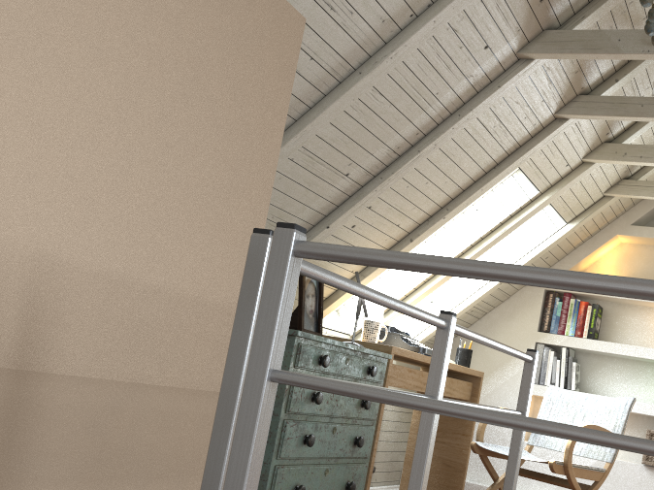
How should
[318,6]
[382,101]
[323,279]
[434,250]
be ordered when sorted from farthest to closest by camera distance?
[434,250] > [382,101] > [318,6] > [323,279]

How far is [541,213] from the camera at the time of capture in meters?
4.78

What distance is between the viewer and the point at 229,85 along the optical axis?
2047mm

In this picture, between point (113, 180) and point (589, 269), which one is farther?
point (589, 269)

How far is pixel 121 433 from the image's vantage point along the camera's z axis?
1.82 m

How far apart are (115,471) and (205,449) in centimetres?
31

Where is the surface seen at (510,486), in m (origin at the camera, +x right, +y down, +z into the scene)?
(0.55, 0.72, 2.48)

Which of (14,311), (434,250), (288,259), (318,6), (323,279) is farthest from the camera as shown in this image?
(434,250)

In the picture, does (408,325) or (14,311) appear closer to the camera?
(14,311)

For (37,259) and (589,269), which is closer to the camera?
(37,259)

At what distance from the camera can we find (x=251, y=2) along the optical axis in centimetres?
209

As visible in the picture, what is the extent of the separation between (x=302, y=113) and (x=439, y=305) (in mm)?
2457

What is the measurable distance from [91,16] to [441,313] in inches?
36.5

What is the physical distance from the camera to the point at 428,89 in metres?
2.98

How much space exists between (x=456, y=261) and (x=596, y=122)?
307 centimetres

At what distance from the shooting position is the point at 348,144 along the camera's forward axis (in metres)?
3.00

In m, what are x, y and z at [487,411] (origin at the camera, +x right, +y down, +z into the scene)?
(0.18, 0.19, 0.96)

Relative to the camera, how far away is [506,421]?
945mm

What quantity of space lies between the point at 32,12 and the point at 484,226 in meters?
3.01

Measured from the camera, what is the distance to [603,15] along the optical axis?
3049 millimetres

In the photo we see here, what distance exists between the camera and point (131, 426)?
6.07 feet

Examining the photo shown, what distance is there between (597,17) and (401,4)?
90 centimetres

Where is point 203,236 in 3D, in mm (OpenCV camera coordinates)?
(-284, -18, 2009)
